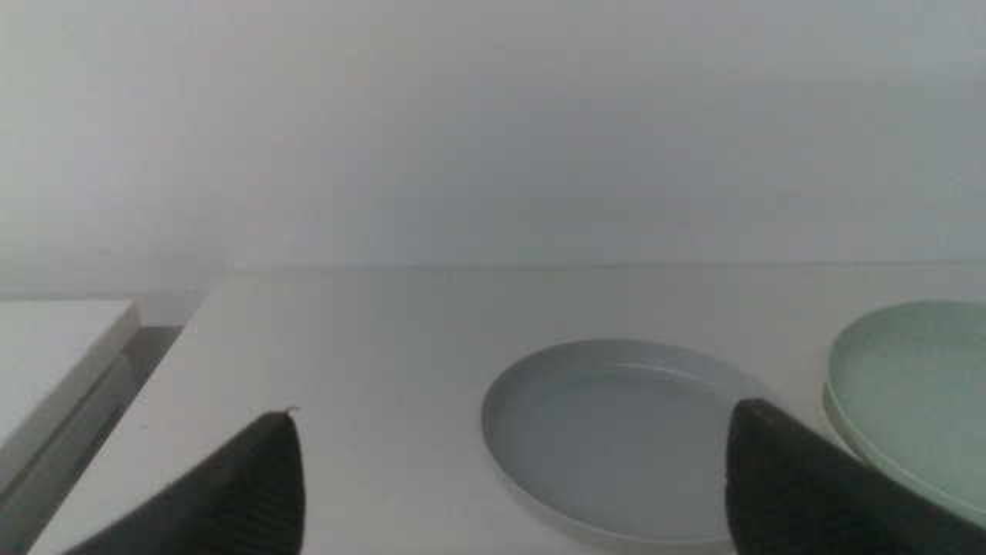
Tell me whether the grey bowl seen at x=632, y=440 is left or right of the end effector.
right
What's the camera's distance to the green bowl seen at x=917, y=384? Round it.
46 centimetres
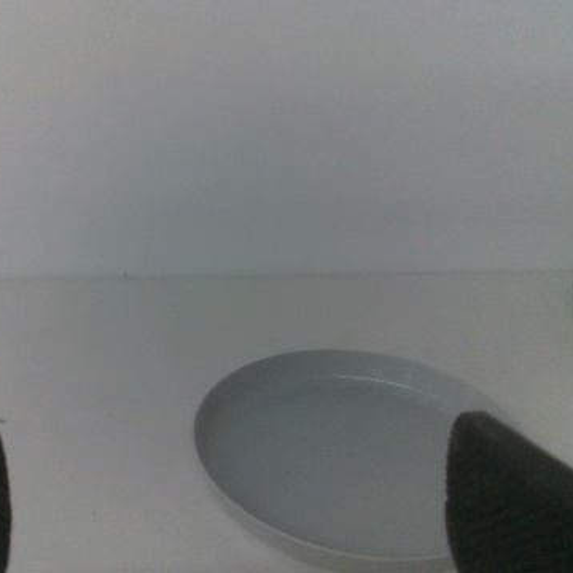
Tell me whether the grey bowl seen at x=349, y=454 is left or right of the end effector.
right
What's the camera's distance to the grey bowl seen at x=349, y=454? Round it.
41 centimetres
